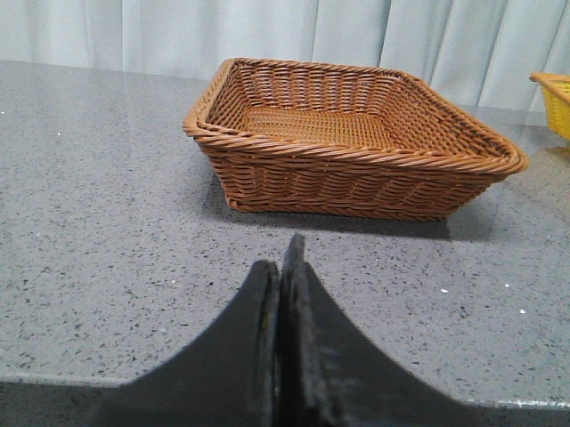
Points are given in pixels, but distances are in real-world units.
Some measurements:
Prompt: Distance, point (142, 235) to point (205, 127)? A rough figure will do. Use a full sentence.
Response: The straight-line distance between point (142, 235) and point (205, 127) is 81 mm.

Prompt: Of the two, point (205, 127) and point (273, 326), which one is farther back? Use a full sentence.
Response: Of the two, point (205, 127) and point (273, 326), the farther is point (205, 127).

Prompt: Determine the distance from point (77, 413) to point (281, 374). A rough figure will do. Use a full sentence.
Response: Point (281, 374) lies at a distance from point (77, 413) of about 135 mm.

Prompt: quick check: point (539, 103) or point (34, 371) closer to cam? Use a full sentence.
Response: Checking point (539, 103) against point (34, 371), the one with less depth is point (34, 371).

Prompt: What's the spatial distance between point (273, 326) and point (539, 103)? A rough figure will do. Use a full sentence.
Response: The distance of point (273, 326) from point (539, 103) is about 842 mm.

Prompt: From the camera, how far is point (142, 235)? A rough figure will do. Use a full sentence.
Response: The camera sees point (142, 235) at a depth of 285 mm.

Prompt: What's farther from the viewpoint: point (281, 374) or point (77, 413)? Use a full sentence.
Response: When point (281, 374) and point (77, 413) are compared by camera distance, the farther is point (77, 413).

